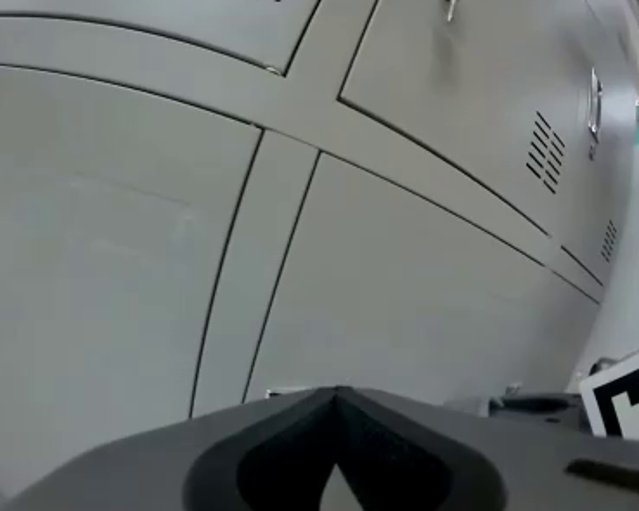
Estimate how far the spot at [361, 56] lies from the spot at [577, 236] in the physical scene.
About 329 millimetres apart.

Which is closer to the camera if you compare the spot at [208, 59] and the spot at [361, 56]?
The spot at [208, 59] is in front.

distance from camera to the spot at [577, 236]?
It's roughly 239 millimetres from the lens.

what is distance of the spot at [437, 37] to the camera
About 138 millimetres from the camera.

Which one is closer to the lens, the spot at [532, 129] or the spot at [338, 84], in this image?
The nearer one is the spot at [338, 84].

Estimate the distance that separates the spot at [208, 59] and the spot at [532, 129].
It's about 255 millimetres.

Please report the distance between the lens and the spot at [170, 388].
131 millimetres.

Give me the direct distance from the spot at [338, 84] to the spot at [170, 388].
roughly 196 millimetres

